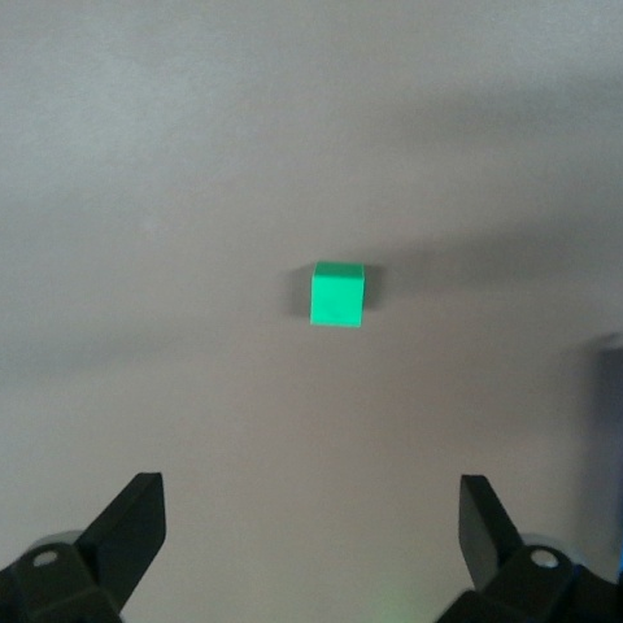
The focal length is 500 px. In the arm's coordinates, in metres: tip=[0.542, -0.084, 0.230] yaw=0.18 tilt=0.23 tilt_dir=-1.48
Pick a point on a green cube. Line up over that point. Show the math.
Green cube: at (339, 293)
Going straight down, the gripper lands at: (334, 320)
Offset right in the picture ≈ 0.005 m
Offset up in the picture ≈ 0.019 m
Picture right, in the arm's axes = (cos(yaw), sin(yaw)) = (cos(0.18), sin(0.18)) = (0.984, 0.179)
Picture up, in the arm's axes = (-sin(yaw), cos(yaw)) = (-0.179, 0.984)
Move = offset right * picture right + offset up * picture up = 0.005 * (0.984, 0.179) + 0.019 * (-0.179, 0.984) = (0.002, 0.020) m
Goal = tip + move = (0.542, -0.084) + (0.002, 0.020) = (0.544, -0.064) m
Length of the move = sqrt(0.002^2 + 0.020^2) = 0.02010 m
Lined up before the move (within 0.02 m)? 0.02010 >= 0.02, so no
